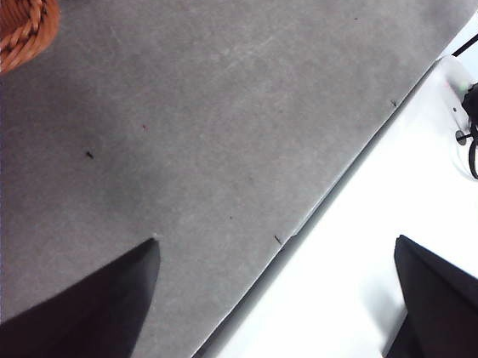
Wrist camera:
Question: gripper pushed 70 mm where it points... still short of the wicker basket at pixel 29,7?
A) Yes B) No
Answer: A) Yes

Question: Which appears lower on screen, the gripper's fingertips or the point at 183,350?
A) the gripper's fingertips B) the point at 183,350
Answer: B) the point at 183,350

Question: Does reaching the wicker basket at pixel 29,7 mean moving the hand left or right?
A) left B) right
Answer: A) left

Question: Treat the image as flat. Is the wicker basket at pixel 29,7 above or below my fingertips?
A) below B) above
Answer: B) above

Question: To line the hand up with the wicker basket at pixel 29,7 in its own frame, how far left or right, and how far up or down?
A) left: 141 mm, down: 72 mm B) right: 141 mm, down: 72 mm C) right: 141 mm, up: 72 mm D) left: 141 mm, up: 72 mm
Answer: D) left: 141 mm, up: 72 mm

